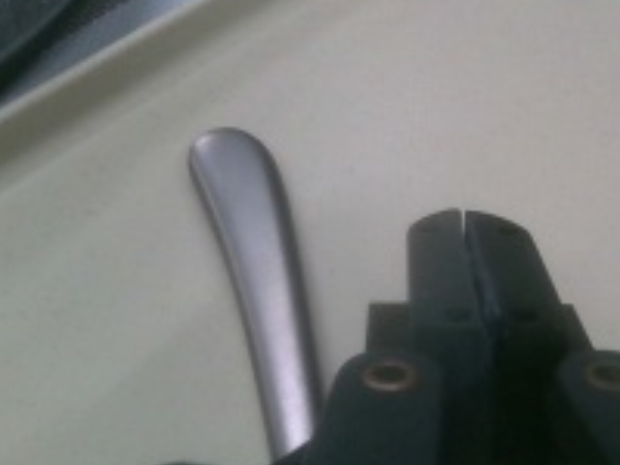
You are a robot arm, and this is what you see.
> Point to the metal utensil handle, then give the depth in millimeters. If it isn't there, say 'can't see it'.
(255, 261), 146 millimetres
